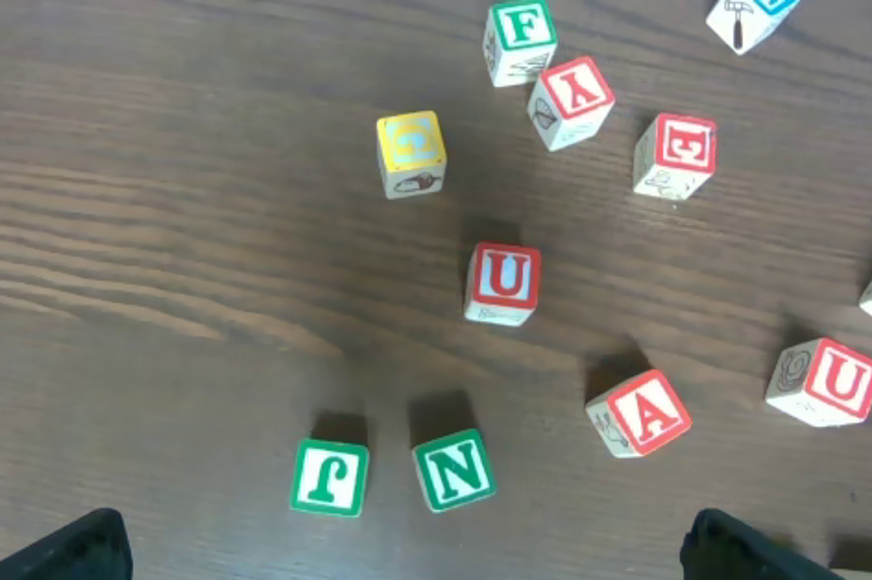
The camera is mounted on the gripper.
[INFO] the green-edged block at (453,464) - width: 31mm
